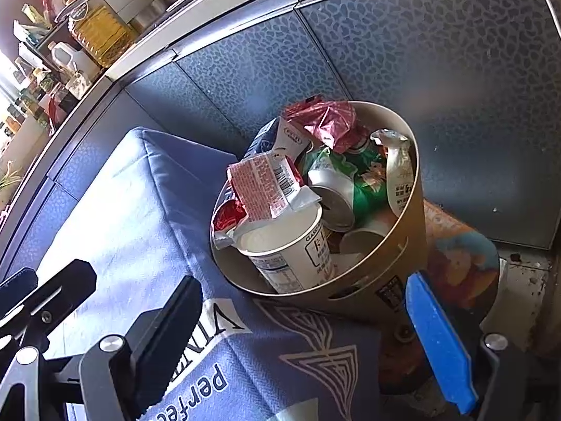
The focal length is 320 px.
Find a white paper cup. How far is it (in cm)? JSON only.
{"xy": [289, 251], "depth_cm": 20.0}
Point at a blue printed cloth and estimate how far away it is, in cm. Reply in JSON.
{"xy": [269, 420], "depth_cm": 14.0}
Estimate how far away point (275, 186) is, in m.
0.247
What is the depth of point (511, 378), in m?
0.056
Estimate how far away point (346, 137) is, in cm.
27.8
